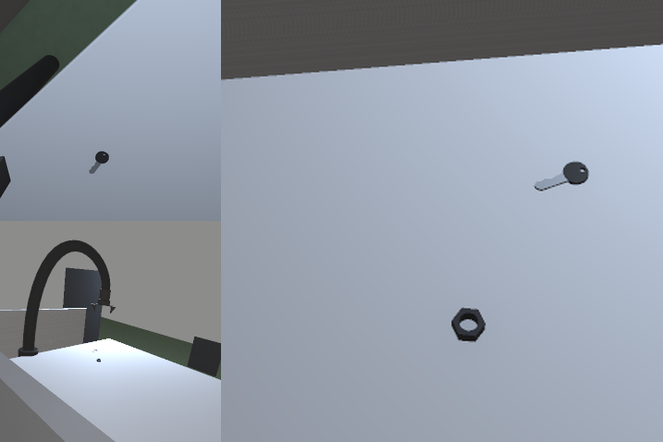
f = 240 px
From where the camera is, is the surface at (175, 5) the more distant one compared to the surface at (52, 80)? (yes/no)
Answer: No
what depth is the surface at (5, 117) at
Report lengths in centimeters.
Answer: 66.3
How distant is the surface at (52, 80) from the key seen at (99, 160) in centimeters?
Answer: 12.8
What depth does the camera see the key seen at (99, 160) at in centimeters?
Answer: 33.6
